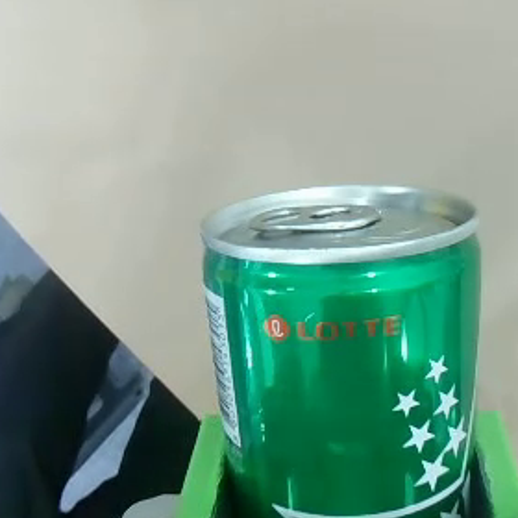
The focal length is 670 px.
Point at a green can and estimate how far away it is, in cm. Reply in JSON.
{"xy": [343, 289], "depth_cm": 10.4}
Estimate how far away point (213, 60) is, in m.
0.359
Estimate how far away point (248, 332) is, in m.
0.111
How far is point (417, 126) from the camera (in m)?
0.359
